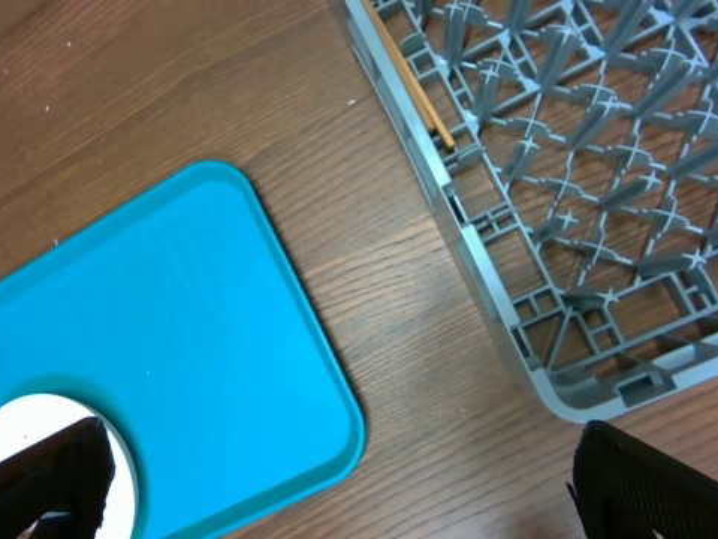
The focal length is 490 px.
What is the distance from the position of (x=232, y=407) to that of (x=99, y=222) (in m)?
0.215

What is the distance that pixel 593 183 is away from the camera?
38.4cm

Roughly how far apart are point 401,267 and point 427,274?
0.022 meters

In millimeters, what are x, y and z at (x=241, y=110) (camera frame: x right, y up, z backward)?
(-109, 147, -444)

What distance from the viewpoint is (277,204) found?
434 millimetres

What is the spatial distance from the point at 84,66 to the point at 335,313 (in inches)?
14.12

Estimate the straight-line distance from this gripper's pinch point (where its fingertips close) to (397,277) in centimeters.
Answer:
32.1

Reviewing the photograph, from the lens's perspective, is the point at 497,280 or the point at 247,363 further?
the point at 247,363

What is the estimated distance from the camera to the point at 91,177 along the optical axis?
0.470m

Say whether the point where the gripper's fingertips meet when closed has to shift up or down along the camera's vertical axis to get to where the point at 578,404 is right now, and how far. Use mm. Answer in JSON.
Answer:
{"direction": "down", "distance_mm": 46}

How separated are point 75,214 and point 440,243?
35.7cm

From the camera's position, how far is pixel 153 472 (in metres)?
0.440

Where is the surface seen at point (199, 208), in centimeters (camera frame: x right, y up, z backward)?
(-14.8, 5.6, -44.5)

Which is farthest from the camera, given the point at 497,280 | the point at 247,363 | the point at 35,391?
the point at 35,391

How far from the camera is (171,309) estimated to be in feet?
1.459

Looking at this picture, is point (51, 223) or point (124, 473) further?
point (51, 223)

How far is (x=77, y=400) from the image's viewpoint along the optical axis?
17.87 inches

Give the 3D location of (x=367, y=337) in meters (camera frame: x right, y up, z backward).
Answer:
(0.007, -0.058, -0.415)

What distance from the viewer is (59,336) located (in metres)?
0.464

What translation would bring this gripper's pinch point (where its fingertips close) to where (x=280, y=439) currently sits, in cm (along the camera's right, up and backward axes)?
(-6.5, -11.3, -32.6)

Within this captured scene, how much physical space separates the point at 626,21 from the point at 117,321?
0.481 m

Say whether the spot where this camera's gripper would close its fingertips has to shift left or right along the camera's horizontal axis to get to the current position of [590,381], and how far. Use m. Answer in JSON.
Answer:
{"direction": "right", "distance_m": 0.170}

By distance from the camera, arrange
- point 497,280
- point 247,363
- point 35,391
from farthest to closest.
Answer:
point 35,391, point 247,363, point 497,280

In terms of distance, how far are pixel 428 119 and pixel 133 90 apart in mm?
293

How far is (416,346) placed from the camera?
16.02 inches

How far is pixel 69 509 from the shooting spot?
0.265 feet
